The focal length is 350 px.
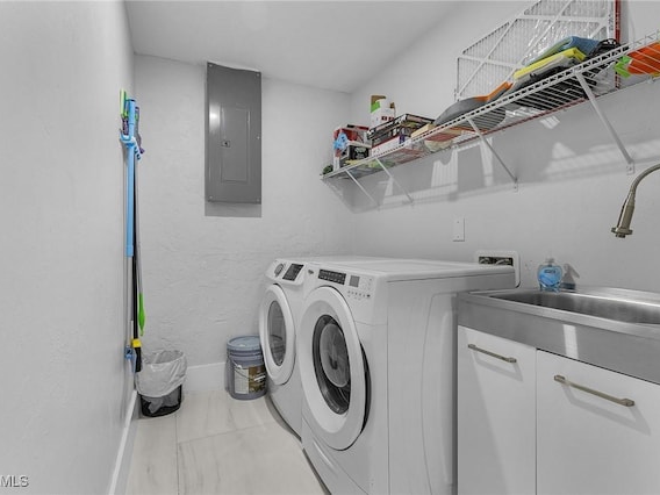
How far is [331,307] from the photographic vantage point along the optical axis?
59.0 inches

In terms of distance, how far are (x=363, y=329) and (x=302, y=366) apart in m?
0.65

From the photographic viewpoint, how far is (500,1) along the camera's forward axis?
5.86 ft

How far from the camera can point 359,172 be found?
2.77 m

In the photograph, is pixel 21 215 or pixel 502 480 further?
pixel 502 480

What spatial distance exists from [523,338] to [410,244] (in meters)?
1.32

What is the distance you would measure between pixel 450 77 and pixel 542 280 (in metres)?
1.31

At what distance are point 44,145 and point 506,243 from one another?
71.7 inches

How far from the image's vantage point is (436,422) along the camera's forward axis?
1417 mm

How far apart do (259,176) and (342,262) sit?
3.78 feet

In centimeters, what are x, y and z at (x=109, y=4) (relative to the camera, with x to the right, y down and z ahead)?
(-88, -97, 137)

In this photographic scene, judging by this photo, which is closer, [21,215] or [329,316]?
[21,215]

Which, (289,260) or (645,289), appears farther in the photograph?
(289,260)

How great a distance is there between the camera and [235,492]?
1.58 metres

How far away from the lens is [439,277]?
1416 millimetres

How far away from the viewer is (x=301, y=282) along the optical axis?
73.9 inches

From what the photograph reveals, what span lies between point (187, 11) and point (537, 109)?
1939mm

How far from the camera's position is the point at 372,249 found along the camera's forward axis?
2.84m

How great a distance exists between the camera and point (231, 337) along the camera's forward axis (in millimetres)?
2717

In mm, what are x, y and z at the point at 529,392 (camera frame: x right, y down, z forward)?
(615, 448, 1100)

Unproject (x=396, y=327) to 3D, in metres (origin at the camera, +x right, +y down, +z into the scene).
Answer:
(0.25, 0.30, 1.31)

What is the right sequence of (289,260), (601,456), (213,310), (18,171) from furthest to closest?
1. (213,310)
2. (289,260)
3. (601,456)
4. (18,171)

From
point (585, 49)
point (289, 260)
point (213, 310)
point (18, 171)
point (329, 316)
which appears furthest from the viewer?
point (213, 310)
